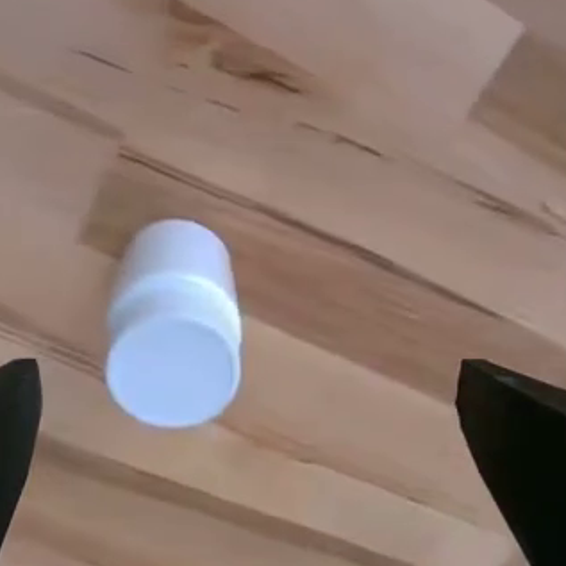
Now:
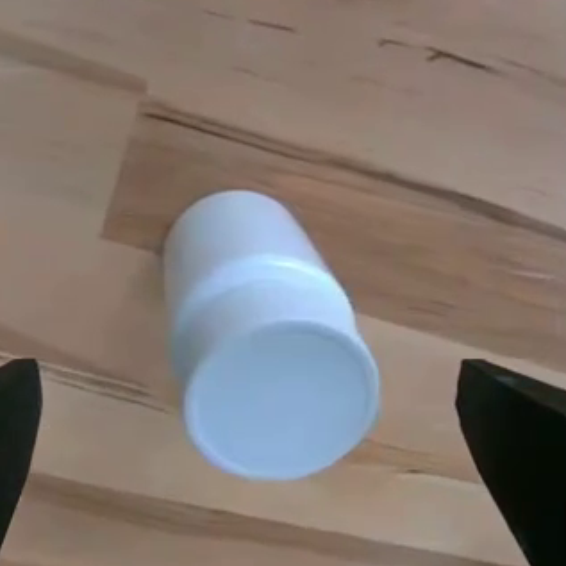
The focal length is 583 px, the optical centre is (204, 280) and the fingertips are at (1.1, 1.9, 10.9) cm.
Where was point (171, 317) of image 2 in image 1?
[109, 306]
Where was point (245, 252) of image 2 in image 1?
[167, 267]
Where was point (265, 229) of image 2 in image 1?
[191, 252]
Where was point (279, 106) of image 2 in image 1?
[221, 162]
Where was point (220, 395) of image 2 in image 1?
[132, 363]
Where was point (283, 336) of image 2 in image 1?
[175, 328]
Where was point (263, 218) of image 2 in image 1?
[192, 244]
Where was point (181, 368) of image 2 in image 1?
[108, 343]
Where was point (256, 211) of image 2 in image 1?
[189, 238]
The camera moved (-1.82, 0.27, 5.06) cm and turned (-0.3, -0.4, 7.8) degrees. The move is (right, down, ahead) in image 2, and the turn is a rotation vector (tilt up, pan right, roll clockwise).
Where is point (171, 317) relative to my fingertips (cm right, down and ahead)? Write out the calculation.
Match in image 1: (109, 306)
Lens distortion: small
With the camera's turn undone = (109, 306) rotated by (0.3, 0.4, -7.8) degrees = (117, 315)
Shift in x = 117 - 171 = -54 px
Pixels from centre = 117 - 204 = -87 px
Depth = (focal length · move right - pixels from centre · move ahead) / shift = (583 · (-1.82) - (-87) · 5.06) / (-54) = (-1061.06 - (-440.22)) / (-54) = -620.84 / (-54) = 11.5 cm
Right of the camera = (x - centre x) · depth / focal length = (171 - 204) · 11.5 / 583 = -0.7 cm
Down from the camera = (y - centre y) · depth / focal length = (317 - 280) · 11.5 / 583 = 0.7 cm
From the fingertips = (right, down, depth) - fingertips = (-0.7, 0.7, 11.5) - (1.1, 1.9, 10.9) = (-1.8, -1.2, 0.6) cm
Between the fingers? maybe
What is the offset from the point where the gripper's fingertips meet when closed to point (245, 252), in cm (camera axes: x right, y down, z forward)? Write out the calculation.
Match in image 1: (167, 267)
Lens distortion: small
With the camera's turn undone = (167, 267) rotated by (0.3, 0.4, -7.8) degrees = (169, 269)
Shift in x = 169 - 245 = -76 px
Pixels from centre = 169 - 204 = -35 px
Depth = (focal length · move right - pixels from centre · move ahead) / shift = (583 · (-1.82) - (-35) · 5.06) / (-76) = (-1061.06 - (-177.1)) / (-76) = -883.96 / (-76) = 11.6 cm
Right of the camera = (x - centre x) · depth / focal length = (245 - 204) · 11.6 / 583 = 0.8 cm
Down from the camera = (y - centre y) · depth / focal length = (252 - 280) · 11.6 / 583 = -0.6 cm
From the fingertips = (right, down, depth) - fingertips = (0.8, -0.6, 11.6) - (1.1, 1.9, 10.9) = (-0.3, -2.5, 0.7) cm
Between the fingers? no
